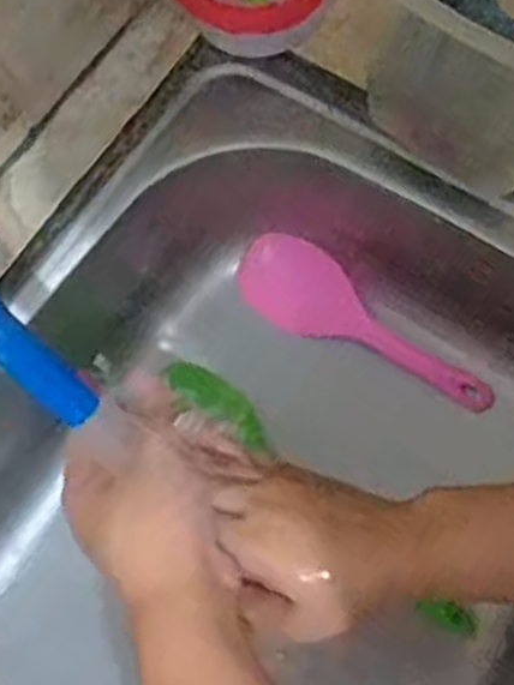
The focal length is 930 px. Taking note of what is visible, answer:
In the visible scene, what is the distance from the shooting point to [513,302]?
23.42 inches

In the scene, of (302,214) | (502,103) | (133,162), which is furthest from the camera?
(302,214)

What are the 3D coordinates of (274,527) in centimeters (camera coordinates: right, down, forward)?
(0.9, 8.4, 42.5)

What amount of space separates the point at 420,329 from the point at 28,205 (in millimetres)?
269

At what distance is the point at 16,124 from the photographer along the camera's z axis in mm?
536

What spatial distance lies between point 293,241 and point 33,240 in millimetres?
182

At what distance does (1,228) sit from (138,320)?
145 millimetres

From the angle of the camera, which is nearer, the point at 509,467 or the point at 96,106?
the point at 96,106

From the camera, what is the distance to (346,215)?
62.8 centimetres

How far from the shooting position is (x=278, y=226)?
651 millimetres

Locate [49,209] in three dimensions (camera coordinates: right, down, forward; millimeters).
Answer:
(-120, -79, 561)

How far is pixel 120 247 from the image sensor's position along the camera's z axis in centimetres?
65.8

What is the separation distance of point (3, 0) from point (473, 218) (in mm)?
285

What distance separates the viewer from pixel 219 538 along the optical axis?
424mm

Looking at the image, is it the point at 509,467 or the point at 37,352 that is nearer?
the point at 37,352

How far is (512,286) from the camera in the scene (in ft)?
1.934

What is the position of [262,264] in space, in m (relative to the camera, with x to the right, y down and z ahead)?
(0.005, -0.056, 0.661)

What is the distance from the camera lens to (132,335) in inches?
26.40

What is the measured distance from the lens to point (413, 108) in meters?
0.552

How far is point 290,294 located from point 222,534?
0.883ft

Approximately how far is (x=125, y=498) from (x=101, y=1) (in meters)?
0.299

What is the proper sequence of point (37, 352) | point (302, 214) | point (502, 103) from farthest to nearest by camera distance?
point (302, 214) > point (502, 103) > point (37, 352)

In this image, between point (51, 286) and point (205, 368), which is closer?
point (51, 286)
